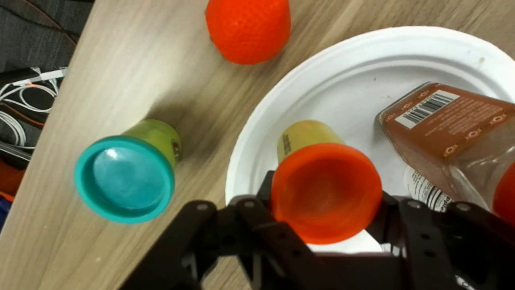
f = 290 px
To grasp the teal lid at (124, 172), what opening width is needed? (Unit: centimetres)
approximately 5.0 cm

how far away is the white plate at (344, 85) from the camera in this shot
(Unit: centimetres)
approximately 18.0 cm

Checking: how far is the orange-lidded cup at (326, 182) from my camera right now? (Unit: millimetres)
approximately 147 mm

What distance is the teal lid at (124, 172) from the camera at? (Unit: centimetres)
approximately 16.1 cm

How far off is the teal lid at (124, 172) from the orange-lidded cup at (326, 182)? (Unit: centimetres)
approximately 10.8 cm

